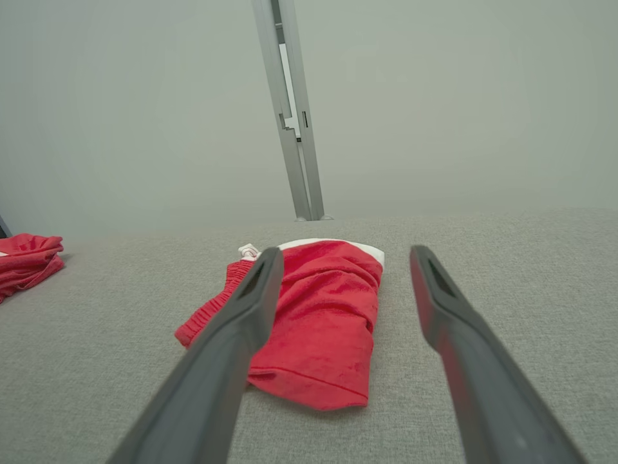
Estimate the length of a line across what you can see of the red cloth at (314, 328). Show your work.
True size: about 13.8 cm
Edges: (306, 405), (324, 241)
Size in pixels = sqrt((324 - 306)^2 + (405 - 241)^2) = 165 px
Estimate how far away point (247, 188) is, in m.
0.824
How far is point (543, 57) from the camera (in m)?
0.617
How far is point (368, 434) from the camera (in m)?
0.206
